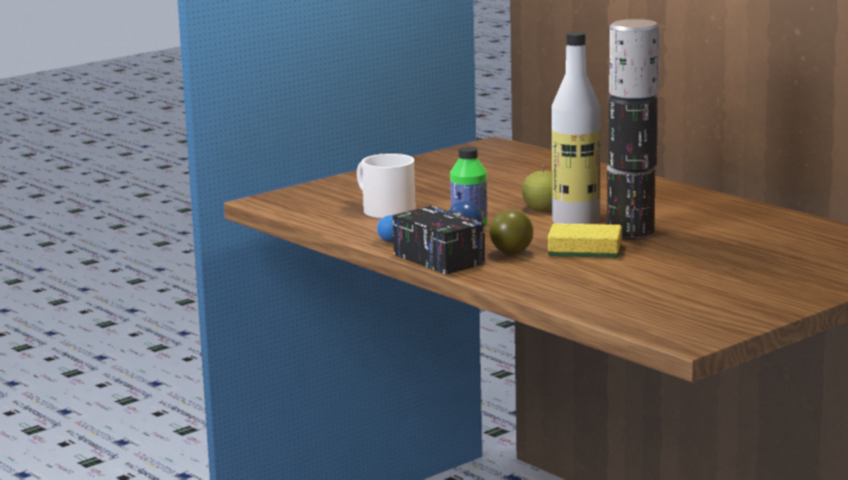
From the lens, the bottle at [469, 180] is about 2.9 metres away.
The spot at [625, 343] appears at a camera distance of 2.5 metres.
Looking through the camera, the sponge at [585, 240] is about 2.8 metres away.
A string stretched from the bottle at [469, 180] to the spot at [625, 343] would measure 0.5 metres.
The distance between the lens and the mug at [387, 184] is 3.0 metres.
From where the picture was taken, the can at [632, 134] is about 2.8 metres away.
The straight-line distance between the mug at [387, 184] and the can at [632, 134] is 0.4 metres.
Between the spot at [392, 226] and the spot at [442, 333], the one lying at greater depth is the spot at [442, 333].
